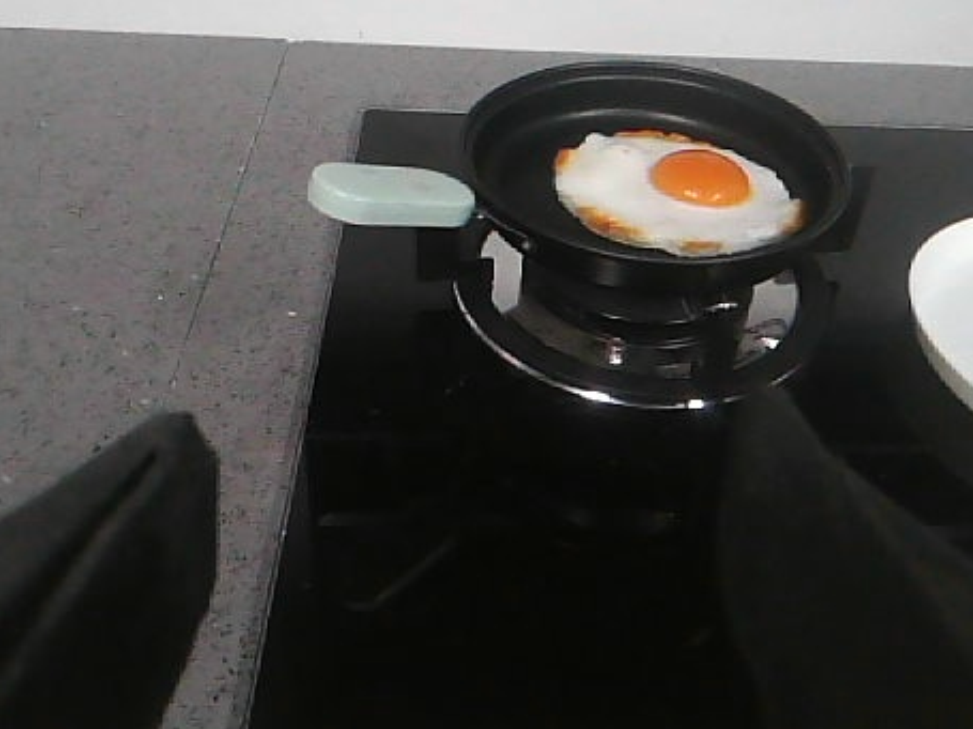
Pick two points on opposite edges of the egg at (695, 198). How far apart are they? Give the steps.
True size ≈ 10.7 cm
Endpoints: (554, 166), (800, 222)
Size in the image = √((800 − 554)² + (222 − 166)²) = 252 px
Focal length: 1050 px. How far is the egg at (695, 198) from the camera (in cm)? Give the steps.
Depth = focal length × true size ÷ size in the image = 1050 × 10.7 ÷ 252 = 44.6 cm
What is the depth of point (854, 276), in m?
0.532
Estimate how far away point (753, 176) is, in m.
0.465
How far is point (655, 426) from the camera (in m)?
0.439
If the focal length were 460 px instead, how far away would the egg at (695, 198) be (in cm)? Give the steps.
Depth = focal length × true size ÷ size in the image = 460 × 10.7 ÷ 252 = 19.5 cm
